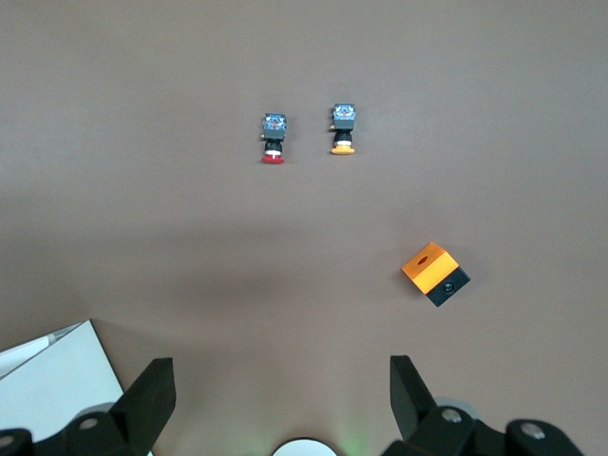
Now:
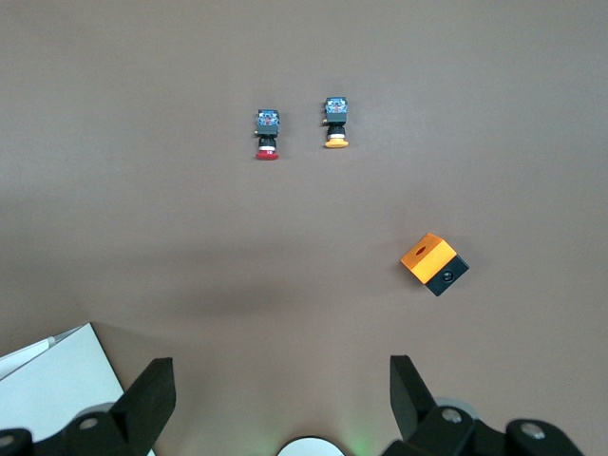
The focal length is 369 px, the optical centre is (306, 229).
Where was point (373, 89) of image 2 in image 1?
[382, 97]
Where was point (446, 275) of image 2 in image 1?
[447, 287]
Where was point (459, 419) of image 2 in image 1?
on the gripper
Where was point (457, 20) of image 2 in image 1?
[469, 30]
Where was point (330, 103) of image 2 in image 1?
[338, 109]
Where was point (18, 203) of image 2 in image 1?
[20, 198]
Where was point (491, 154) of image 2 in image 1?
[497, 166]
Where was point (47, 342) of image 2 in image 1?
[46, 339]
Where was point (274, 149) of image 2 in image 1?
[279, 154]
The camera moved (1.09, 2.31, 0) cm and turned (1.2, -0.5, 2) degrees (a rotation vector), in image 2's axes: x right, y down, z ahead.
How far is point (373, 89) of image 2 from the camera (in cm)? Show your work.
Same point in image 1: (382, 97)
Lens distortion: small
Without the rotation = (382, 97) rotated by (-1.2, 0.5, -2) degrees = (380, 103)
Disparity in y = 103 - 89 = 14 px
Pixels from centre = 103 - 229 = -126 px
Depth = (focal length * move down - pixels from centre * move ahead) / disparity = (369 * 2.31 - (-126) * 0) / 14 = (852.39 - 0) / 14 = 852.39 / 14 = 60.9 cm
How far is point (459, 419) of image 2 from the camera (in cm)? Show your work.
Same point in image 1: it moves with the camera, so can't triangulate
Depth by eye ≈ 10.2 cm
